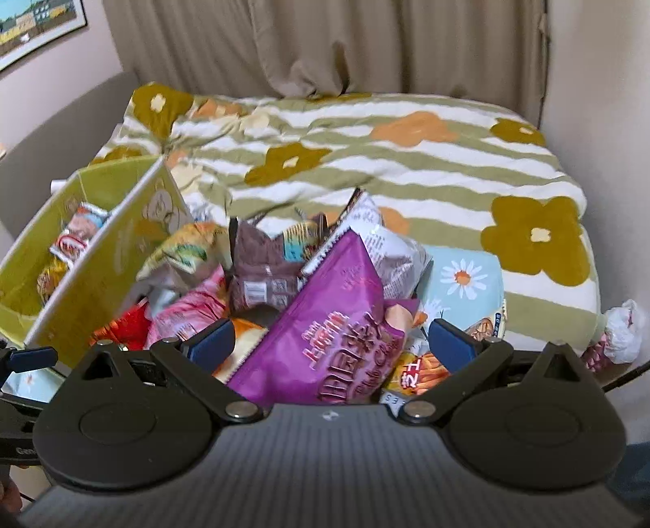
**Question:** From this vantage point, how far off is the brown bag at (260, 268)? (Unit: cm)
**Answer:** 26.4 centimetres

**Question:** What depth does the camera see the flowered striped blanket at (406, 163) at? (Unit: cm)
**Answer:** 76.0 centimetres

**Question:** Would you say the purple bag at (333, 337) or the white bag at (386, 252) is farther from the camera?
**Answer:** The white bag

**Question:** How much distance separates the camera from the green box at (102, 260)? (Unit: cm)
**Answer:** 25.8 centimetres

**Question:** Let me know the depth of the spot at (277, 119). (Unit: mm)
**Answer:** 1030 millimetres

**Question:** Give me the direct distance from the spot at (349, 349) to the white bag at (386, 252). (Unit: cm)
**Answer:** 9.9 centimetres

